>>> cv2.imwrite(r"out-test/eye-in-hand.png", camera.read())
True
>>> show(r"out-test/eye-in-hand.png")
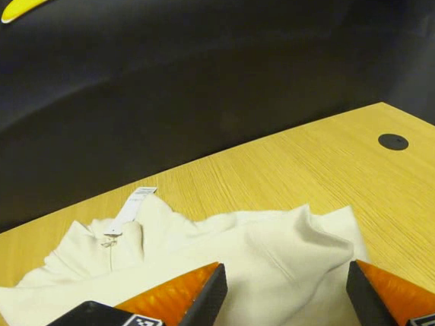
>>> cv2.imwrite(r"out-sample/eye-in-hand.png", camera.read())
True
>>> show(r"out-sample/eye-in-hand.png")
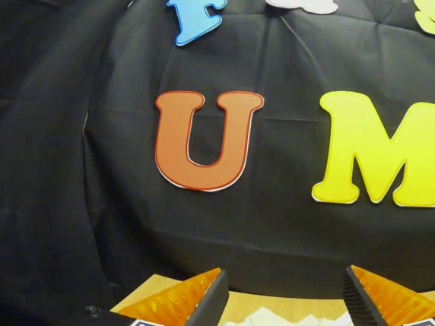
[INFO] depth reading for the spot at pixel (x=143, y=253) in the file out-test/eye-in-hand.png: 239 millimetres
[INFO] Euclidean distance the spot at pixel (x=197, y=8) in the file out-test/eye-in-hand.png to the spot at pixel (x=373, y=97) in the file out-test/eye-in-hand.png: 368 millimetres
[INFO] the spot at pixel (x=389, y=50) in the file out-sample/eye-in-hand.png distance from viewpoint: 400 millimetres
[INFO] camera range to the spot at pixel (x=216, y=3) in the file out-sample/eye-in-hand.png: 525 millimetres
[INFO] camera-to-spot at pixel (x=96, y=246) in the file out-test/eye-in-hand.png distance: 249 millimetres
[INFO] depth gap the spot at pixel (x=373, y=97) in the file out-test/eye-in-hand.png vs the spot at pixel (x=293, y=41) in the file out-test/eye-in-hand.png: 88 millimetres
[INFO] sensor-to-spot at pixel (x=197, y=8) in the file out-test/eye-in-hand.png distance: 234 millimetres
